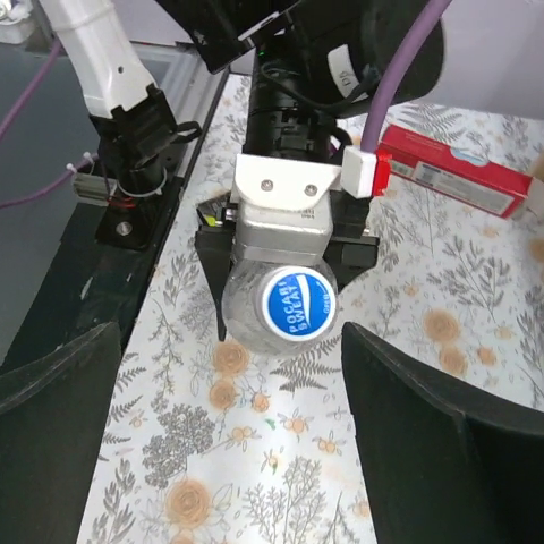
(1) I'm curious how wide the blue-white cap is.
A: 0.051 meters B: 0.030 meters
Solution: B
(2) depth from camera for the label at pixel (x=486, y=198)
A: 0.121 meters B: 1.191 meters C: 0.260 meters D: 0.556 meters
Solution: D
